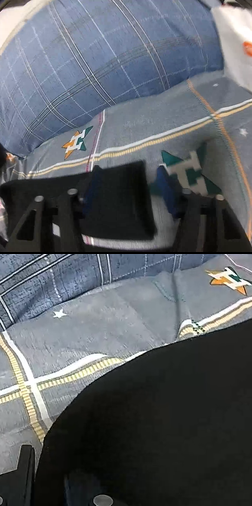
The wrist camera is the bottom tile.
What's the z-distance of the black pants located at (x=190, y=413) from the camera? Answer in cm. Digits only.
18.2
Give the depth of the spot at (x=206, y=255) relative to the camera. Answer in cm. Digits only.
41.3
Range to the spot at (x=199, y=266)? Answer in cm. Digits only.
40.9
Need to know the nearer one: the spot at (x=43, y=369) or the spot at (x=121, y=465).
spot at (x=121, y=465)
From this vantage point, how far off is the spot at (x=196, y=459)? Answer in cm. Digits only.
16.7
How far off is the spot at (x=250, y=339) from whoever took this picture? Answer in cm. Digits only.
25.2
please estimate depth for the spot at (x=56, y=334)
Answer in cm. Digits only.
26.4
